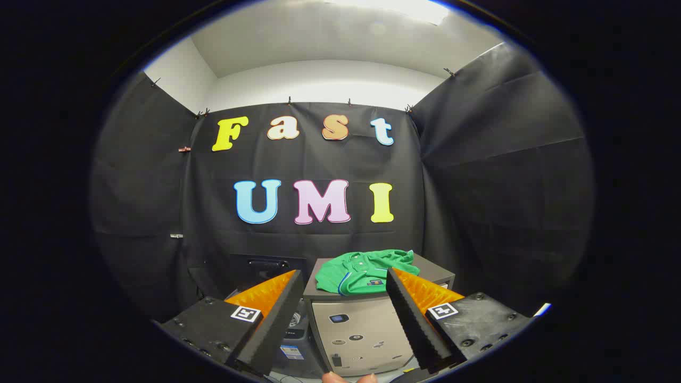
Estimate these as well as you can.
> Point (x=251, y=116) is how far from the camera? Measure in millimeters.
Around 1054 mm
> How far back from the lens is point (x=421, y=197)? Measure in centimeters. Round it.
Around 113 cm
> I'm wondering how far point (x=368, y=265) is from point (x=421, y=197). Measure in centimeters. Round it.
Around 87 cm
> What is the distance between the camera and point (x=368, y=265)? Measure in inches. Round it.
Around 17 in
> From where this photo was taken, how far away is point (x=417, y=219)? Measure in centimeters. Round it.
Around 111 cm
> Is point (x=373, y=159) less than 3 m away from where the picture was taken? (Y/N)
Y
